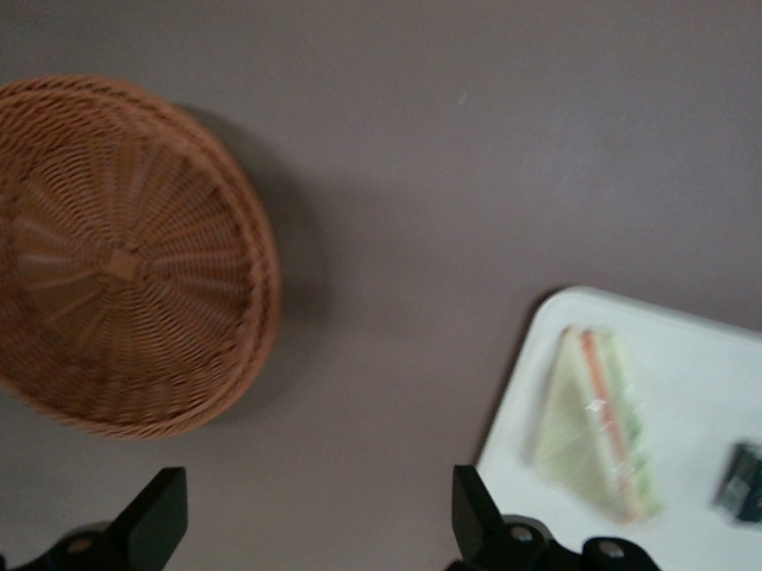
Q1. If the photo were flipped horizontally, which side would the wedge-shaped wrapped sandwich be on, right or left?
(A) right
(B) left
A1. B

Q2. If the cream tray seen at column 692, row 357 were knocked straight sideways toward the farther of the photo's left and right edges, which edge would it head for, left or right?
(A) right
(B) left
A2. B

